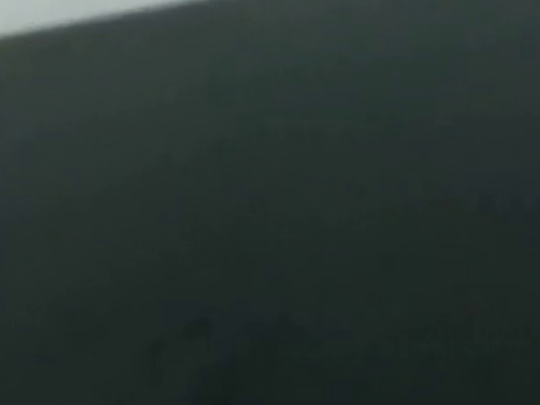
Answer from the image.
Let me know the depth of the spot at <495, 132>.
Roughly 40.1 cm.

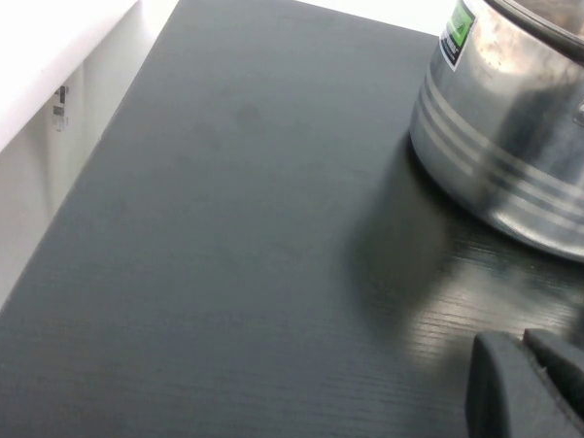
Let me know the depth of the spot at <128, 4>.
Roughly 55.8 cm.

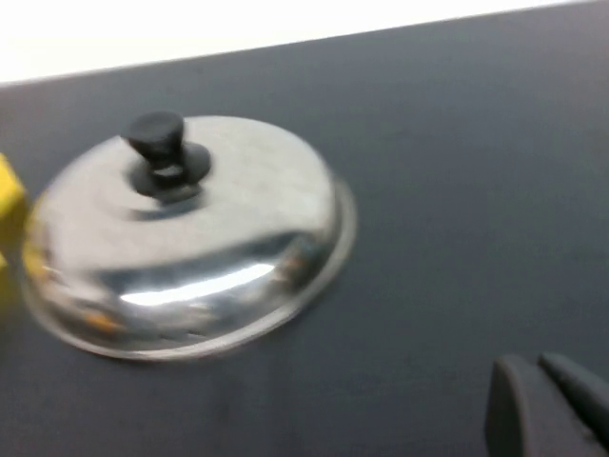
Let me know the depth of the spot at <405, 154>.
Roughly 37.3 cm.

